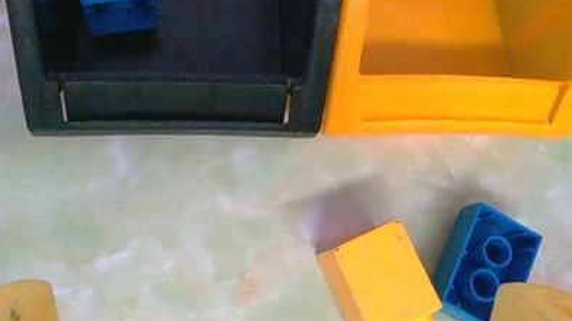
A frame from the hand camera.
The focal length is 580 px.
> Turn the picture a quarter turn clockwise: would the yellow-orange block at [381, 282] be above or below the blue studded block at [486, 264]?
Above
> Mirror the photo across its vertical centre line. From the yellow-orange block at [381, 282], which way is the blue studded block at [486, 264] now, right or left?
Left
